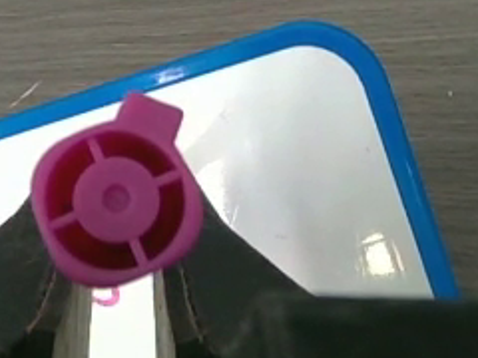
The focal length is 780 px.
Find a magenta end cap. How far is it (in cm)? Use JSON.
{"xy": [116, 199], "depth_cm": 8.1}
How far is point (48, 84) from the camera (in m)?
0.433
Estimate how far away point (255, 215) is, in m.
0.210
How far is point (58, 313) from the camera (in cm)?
7.6
